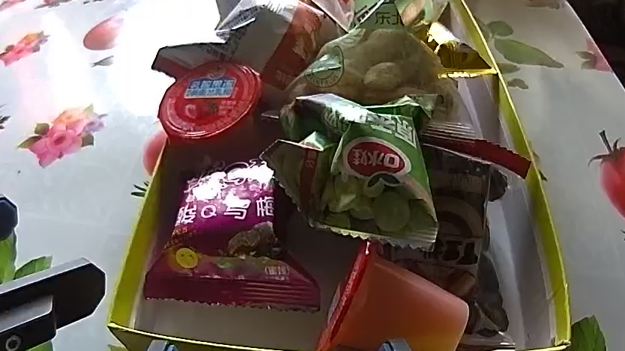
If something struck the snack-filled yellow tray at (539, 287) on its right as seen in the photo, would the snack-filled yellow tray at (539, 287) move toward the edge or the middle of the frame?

The middle.

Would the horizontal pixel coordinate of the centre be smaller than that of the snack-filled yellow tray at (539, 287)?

Yes.

